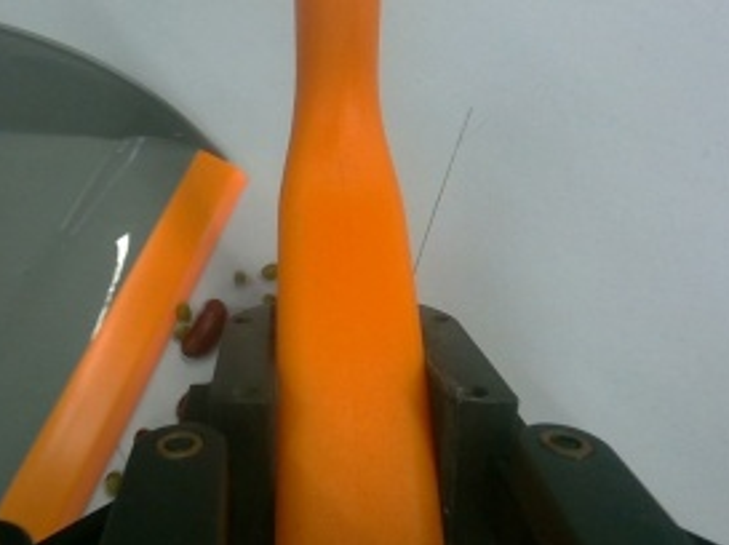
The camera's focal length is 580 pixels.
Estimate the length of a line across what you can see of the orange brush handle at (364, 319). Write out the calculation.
Actual size ≈ 2.2 cm
Opposite edges: (277, 322), (416, 318)
Size in the image = √((416 − 277)² + (322 − 318)²) = 139 px
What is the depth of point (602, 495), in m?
0.062
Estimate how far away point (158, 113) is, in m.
0.194
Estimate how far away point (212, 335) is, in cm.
16.1
